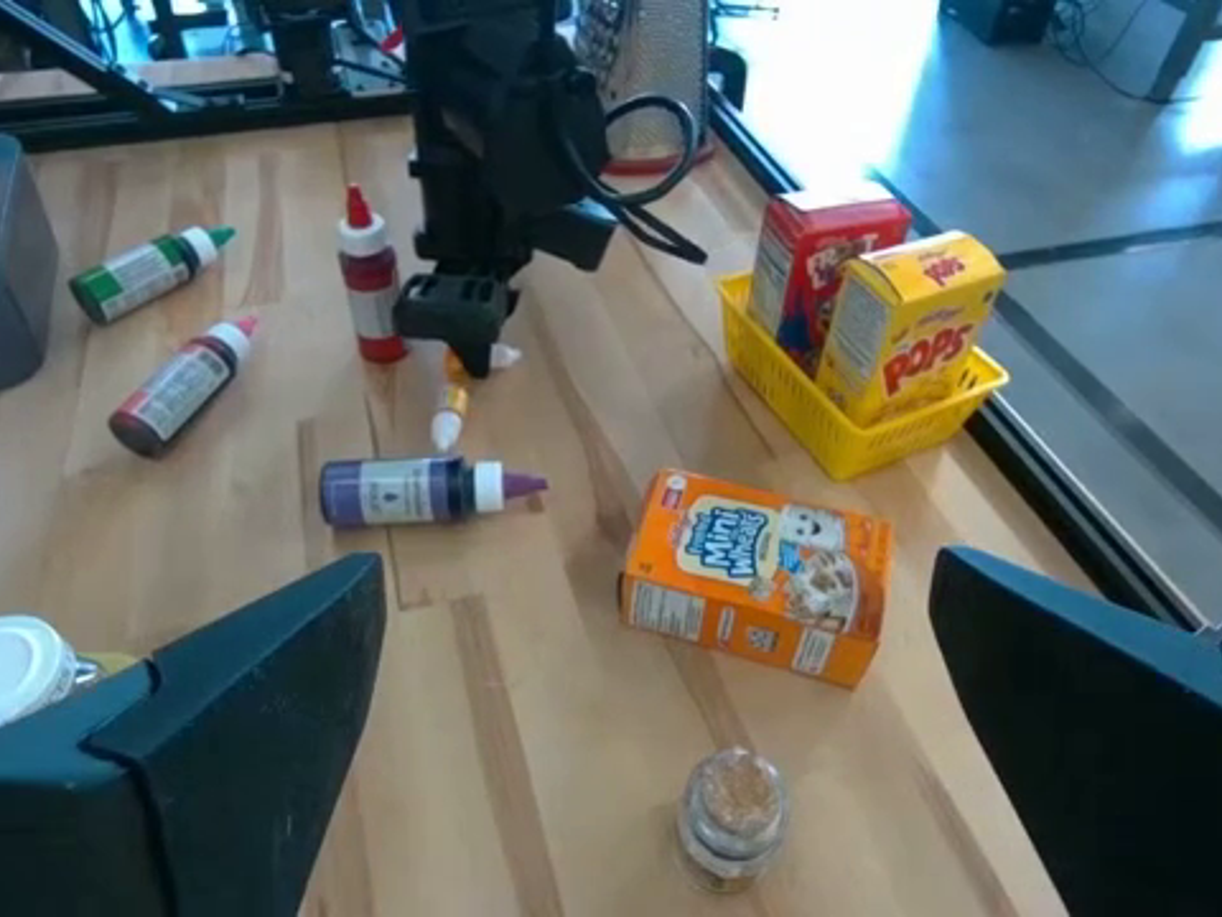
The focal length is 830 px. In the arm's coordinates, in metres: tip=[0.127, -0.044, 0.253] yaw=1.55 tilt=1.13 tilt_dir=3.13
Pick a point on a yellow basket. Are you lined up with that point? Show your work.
Yellow basket: at (851, 449)
Going straight down, the gripper lands: below the picture
Error right in the picture ≈ 0.127 m
Error up in the picture ≈ 0.259 m
Picture right, in the arm's axes = (cos(yaw), sin(yaw)) = (cos(1.55), sin(1.55)) = (0.021, 1.000)
Picture up, in the arm's axes = (-sin(yaw), cos(yaw)) = (-1.000, 0.021)
Move = error right * picture right + error up * picture up = 0.127 * (0.021, 1.000) + 0.259 * (-1.000, 0.021) = (-0.256, 0.132) m
Target = tip + move = (0.127, -0.044) + (-0.256, 0.132) = (-0.129, 0.088) m
Length of the move = sqrt((-0.256)^2 + 0.132^2) = 0.288 m
Lined up (within 0.02 m)? 0.288 >= 0.02, so no
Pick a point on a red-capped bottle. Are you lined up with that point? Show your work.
Red-capped bottle: at (365, 245)
Going straight down, the gripper lands: below the picture
Error right in the picture ≈ -0.152 m
Error up in the picture ≈ 0.364 m
Picture right, in the arm's axes = (cos(yaw), sin(yaw)) = (cos(1.55), sin(1.55)) = (0.021, 1.000)
Picture up, in the arm's axes = (-sin(yaw), cos(yaw)) = (-1.000, 0.021)
Move = error right * picture right + error up * picture up = -0.152 * (0.021, 1.000) + 0.364 * (-1.000, 0.021) = (-0.367, -0.144) m
Target = tip + move = (0.127, -0.044) + (-0.367, -0.144) = (-0.240, -0.188) m
Length of the move = sqrt((-0.367)^2 + (-0.144)^2) = 0.394 m
Lined up (within 0.02 m)? 0.394 >= 0.02, so no
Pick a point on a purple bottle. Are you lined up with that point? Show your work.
Purple bottle: at (383, 492)
Going straight down, the gripper lands: below the picture
Error right in the picture ≈ -0.127 m
Error up in the picture ≈ 0.222 m
Picture right, in the arm's axes = (cos(yaw), sin(yaw)) = (cos(1.55), sin(1.55)) = (0.021, 1.000)
Picture up, in the arm's axes = (-sin(yaw), cos(yaw)) = (-1.000, 0.021)
Move = error right * picture right + error up * picture up = -0.127 * (0.021, 1.000) + 0.222 * (-1.000, 0.021) = (-0.225, -0.122) m
Target = tip + move = (0.127, -0.044) + (-0.225, -0.122) = (-0.098, -0.166) m
Length of the move = sqrt((-0.225)^2 + (-0.122)^2) = 0.256 m
Lined up (within 0.02 m)? 0.256 >= 0.02, so no
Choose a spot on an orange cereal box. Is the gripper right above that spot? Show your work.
Orange cereal box: at (754, 576)
Going straight down, the gripper lands: below the picture
Error right in the picture ≈ 0.060 m
Error up in the picture ≈ 0.165 m
Picture right, in the arm's axes = (cos(yaw), sin(yaw)) = (cos(1.55), sin(1.55)) = (0.021, 1.000)
Picture up, in the arm's axes = (-sin(yaw), cos(yaw)) = (-1.000, 0.021)
Move = error right * picture right + error up * picture up = 0.060 * (0.021, 1.000) + 0.165 * (-1.000, 0.021) = (-0.164, 0.063) m
Target = tip + move = (0.127, -0.044) + (-0.164, 0.063) = (-0.037, 0.019) m
Length of the move = sqrt((-0.164)^2 + 0.063^2) = 0.176 m
Lined up (within 0.02 m)? 0.176 >= 0.02, so no
